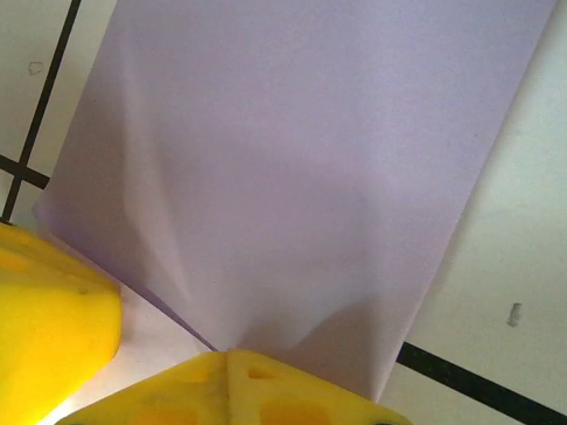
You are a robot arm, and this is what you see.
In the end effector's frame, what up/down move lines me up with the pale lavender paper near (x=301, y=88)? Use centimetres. Up by 5.2 cm
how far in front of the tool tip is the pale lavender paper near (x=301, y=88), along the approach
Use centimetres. ~2.8 cm
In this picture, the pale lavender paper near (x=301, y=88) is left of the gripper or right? Right
